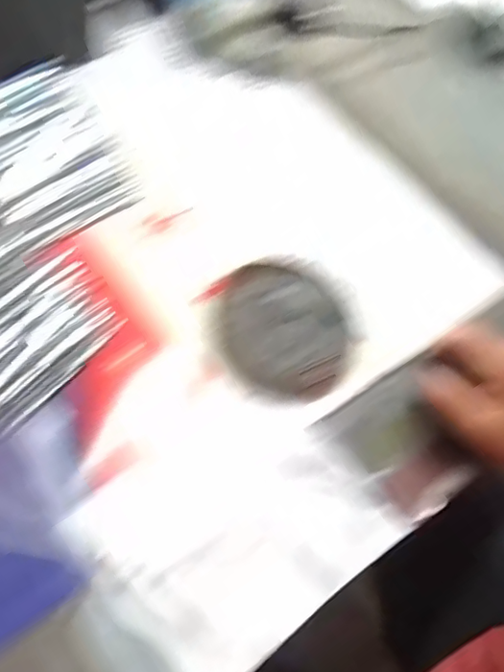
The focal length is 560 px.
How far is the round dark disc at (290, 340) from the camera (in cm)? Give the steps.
Edges: (212, 335), (353, 335)
Physical size ≈ 11.0 cm
Size in pixels = 353 - 212 = 141 px
Depth = focal length * physical size / size in pixels = 560 * 11.0 / 141 = 43.7 cm
